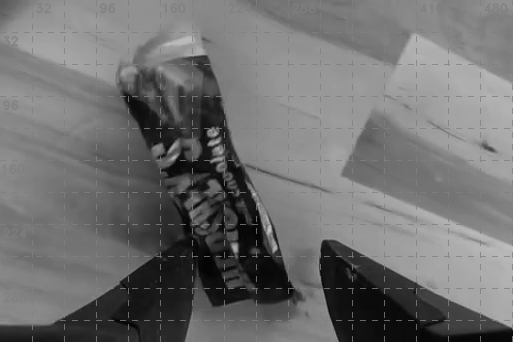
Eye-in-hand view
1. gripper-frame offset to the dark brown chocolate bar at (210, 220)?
left: 0.015 metres; up: 0.019 metres; back: 0.015 metres
